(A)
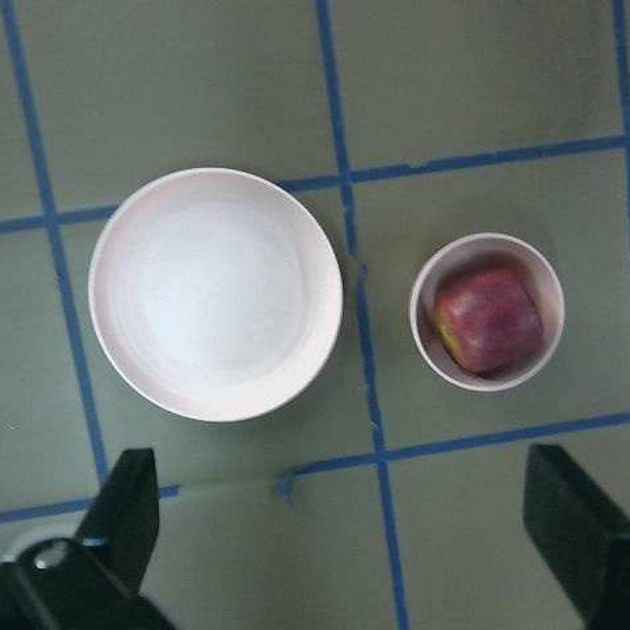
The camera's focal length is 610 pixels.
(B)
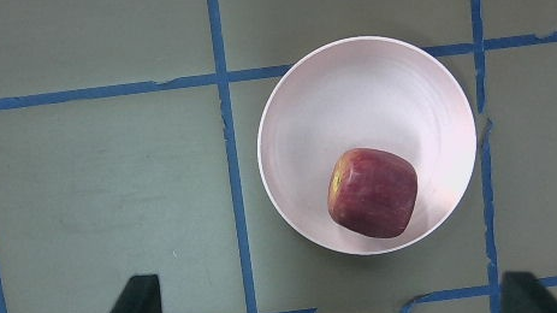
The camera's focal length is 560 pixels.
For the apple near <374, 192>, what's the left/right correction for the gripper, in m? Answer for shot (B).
Right by 0.051 metres.
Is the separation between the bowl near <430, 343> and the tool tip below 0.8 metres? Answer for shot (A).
Yes.
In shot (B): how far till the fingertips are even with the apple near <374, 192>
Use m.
Roughly 0.290 metres.
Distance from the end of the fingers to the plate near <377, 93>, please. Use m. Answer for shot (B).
Roughly 0.373 metres.
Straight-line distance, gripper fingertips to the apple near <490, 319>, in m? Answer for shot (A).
Roughly 0.322 metres.
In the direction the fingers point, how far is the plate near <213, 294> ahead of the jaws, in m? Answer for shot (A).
Roughly 0.342 metres.
